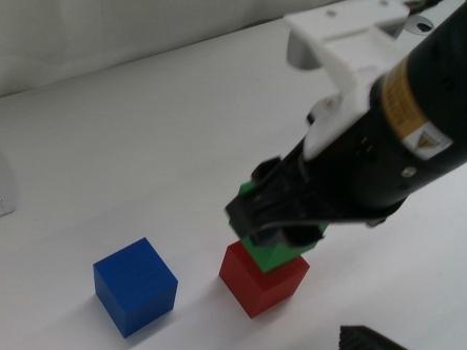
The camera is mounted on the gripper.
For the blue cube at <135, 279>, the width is 6.2cm.
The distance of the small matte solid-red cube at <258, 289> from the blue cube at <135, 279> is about 9.5cm.
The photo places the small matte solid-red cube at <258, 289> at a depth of 36.7cm.
